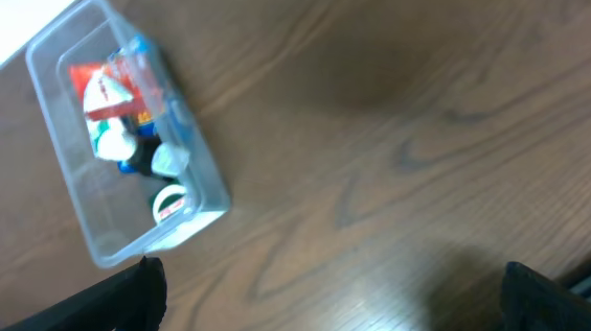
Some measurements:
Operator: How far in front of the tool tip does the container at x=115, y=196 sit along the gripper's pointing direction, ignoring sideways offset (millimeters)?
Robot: 307 millimeters
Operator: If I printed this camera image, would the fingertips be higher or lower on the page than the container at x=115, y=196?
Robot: lower
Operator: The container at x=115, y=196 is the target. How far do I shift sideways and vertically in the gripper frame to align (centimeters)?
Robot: 28.3 centimeters left; 14.8 centimeters down
